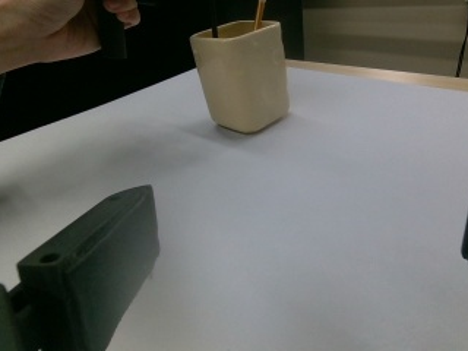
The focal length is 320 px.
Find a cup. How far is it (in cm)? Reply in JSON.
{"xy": [239, 57], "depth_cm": 32.2}
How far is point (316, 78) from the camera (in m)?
0.502
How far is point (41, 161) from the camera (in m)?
0.400
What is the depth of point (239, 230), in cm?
25.0
